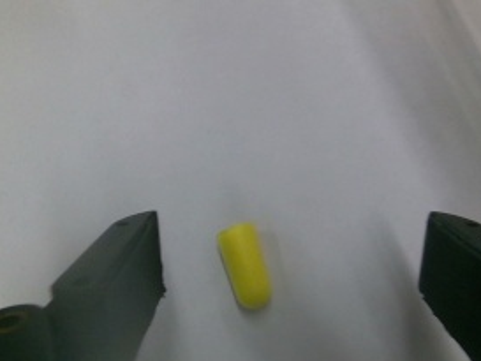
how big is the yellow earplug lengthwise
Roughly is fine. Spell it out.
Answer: Three centimetres
